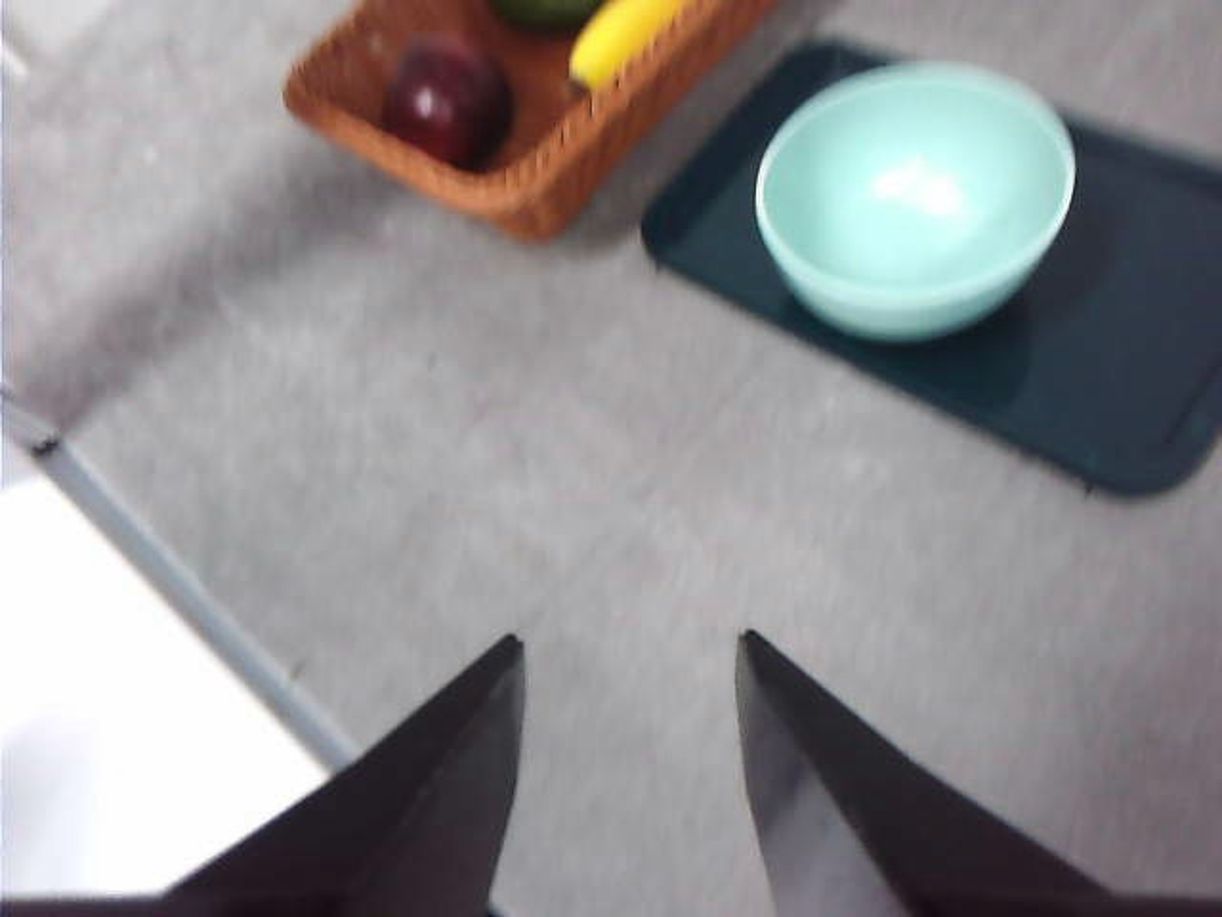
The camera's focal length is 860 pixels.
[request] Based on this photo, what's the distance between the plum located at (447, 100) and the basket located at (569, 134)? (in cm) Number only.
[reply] 8.2
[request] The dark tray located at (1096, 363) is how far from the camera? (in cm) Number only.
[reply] 35.1
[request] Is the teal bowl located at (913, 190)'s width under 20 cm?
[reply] yes
